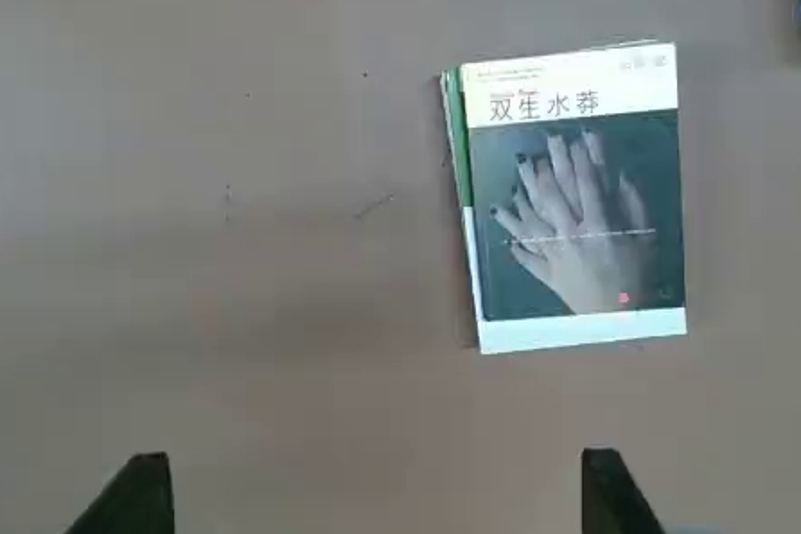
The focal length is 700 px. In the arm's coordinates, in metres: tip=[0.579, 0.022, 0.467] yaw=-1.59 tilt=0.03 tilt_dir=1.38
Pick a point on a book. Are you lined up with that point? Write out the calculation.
Book: at (575, 191)
Spot straight below the gripper: (428, 213)
Gap right in the picture ≈ 0.120 m
Gap up in the picture ≈ 0.023 m
Picture right, in the arm's axes = (cos(yaw), sin(yaw)) = (cos(-1.59), sin(-1.59)) = (-0.019, -1.000)
Picture up, in the arm's axes = (-sin(yaw), cos(yaw)) = (1.000, -0.019)
Move = gap right × picture right + gap up × picture up = 0.120 × (-0.019, -1.000) + 0.023 × (1.000, -0.019) = (0.021, -0.120) m
New position = tip + move = (0.579, 0.022) + (0.021, -0.120) = (0.600, -0.098) m
Length of the move = √(0.021² + (-0.120)²) = 0.122 m
Lined up (within 0.02 m)? 0.122 ≥ 0.02, so no
